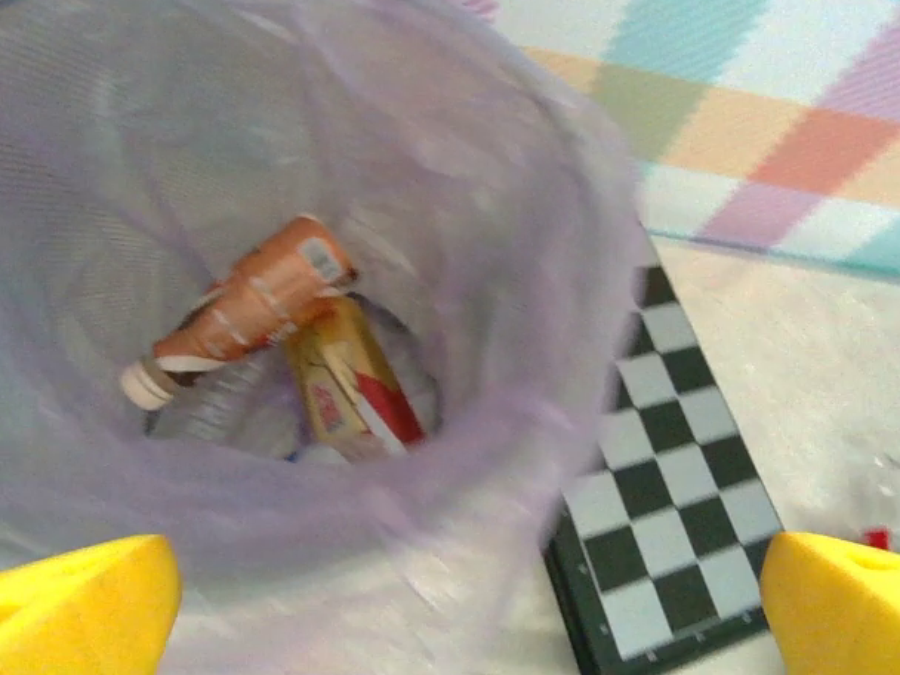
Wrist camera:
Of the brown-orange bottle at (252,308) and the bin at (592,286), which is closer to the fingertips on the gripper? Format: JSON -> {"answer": "bin"}
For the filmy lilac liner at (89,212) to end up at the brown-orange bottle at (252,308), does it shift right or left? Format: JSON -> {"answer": "right"}
